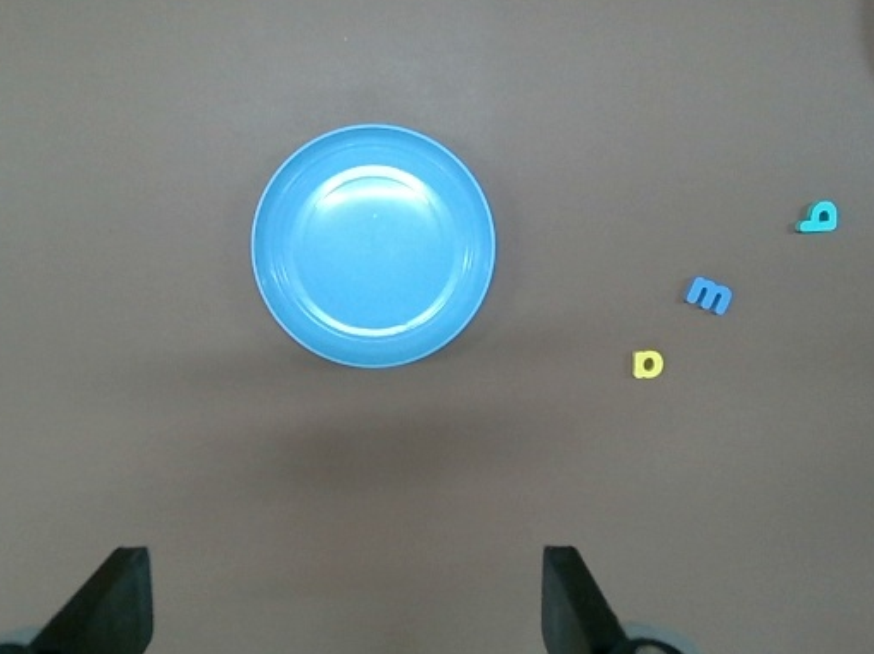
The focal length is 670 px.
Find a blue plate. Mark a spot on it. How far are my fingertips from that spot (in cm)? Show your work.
Where the fingertips would meet: pixel (349, 561), depth: about 16.4 cm
Blue plate: pixel (372, 226), depth: about 55.3 cm
Forward = object depth - fingertip depth = 55.3 - 16.4 = 38.9 cm
Right of the fingertips: about -0.5 cm
Down from the fingertips: about -13.2 cm
Distance = sqrt(forward^2 + right^2 + down^2) = sqrt(38.9^2 + (-0.5)^2 + (-13.2)^2) = 41.1 cm
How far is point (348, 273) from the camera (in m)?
0.556
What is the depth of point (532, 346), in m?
0.576
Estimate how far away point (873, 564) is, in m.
0.611
